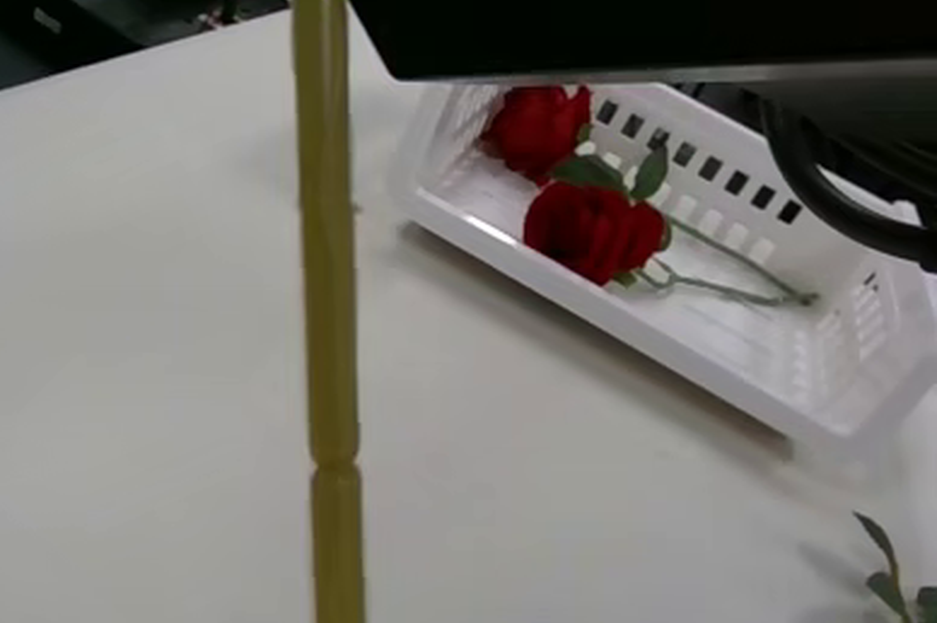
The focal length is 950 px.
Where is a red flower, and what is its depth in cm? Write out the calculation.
Location: (588, 233)
Edge pixels: (537, 195), (648, 259)
Span in pixels = √((648 − 537)² + (259 − 195)²) = 128 px
Physical span ≈ 8.8 cm
Distance from the camera = focal length × physical span / span in pixels = 950 × 8.8 / 128 = 65.3 cm
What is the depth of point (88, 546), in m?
0.374
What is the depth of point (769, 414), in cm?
60.6
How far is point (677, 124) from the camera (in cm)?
80.5
